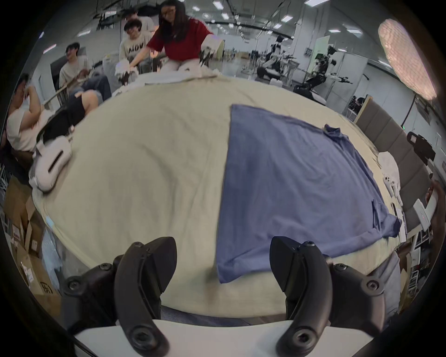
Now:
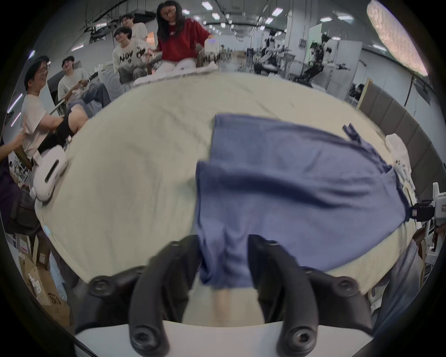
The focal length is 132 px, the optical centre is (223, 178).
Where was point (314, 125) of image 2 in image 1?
[309, 139]
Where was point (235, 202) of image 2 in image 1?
[242, 204]
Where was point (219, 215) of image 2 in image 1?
[229, 214]
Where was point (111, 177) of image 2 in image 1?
[125, 175]
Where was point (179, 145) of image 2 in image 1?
[191, 150]
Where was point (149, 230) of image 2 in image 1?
[168, 226]
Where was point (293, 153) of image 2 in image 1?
[289, 165]
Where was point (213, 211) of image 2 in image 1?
[224, 211]
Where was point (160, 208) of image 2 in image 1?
[177, 207]
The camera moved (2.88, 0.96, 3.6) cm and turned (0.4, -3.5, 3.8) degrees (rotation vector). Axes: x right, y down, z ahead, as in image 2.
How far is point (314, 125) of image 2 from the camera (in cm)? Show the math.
Same point in image 1: (309, 139)
Lens distortion: too large to triangulate
Depth ≈ 30.8 cm
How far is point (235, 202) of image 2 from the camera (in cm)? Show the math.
Same point in image 1: (242, 204)
Lens distortion: small
With the camera's turn undone = (242, 204) rotated by (-0.4, 3.5, -3.8) degrees = (252, 204)
Parallax in x = 252 - 235 = 17 px
Pixels from centre = 252 - 223 = 29 px
Depth = (focal length · move right - pixels from centre · move ahead) / parallax = (132 · 2.88 - 29 · 3.6) / 17 = (380.16 - 104.4) / 17 = 275.76 / 17 = 16.2 cm
